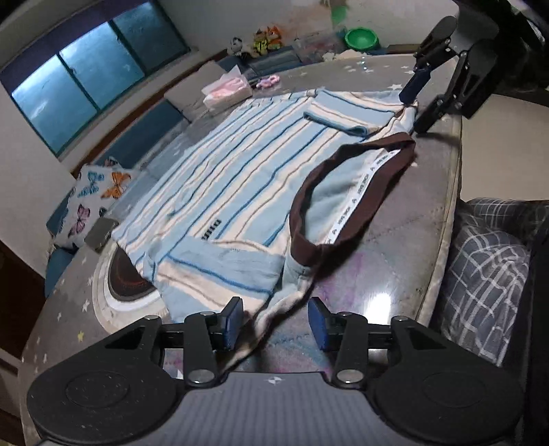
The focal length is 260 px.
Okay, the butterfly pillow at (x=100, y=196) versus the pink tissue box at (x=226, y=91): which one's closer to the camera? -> The pink tissue box.
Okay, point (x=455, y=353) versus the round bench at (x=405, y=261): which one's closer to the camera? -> Point (x=455, y=353).
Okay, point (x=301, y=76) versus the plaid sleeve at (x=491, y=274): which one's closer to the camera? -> The plaid sleeve at (x=491, y=274).
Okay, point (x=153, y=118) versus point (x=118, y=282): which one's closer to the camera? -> Point (x=118, y=282).
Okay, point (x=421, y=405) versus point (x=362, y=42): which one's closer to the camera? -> Point (x=421, y=405).
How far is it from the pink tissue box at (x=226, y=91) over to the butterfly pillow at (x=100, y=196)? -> ~1.213 m.
